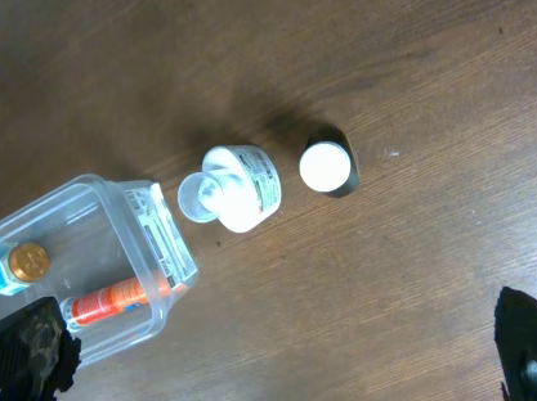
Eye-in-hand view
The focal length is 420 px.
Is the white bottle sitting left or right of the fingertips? left
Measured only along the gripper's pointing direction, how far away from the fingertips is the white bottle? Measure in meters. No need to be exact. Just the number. 0.17
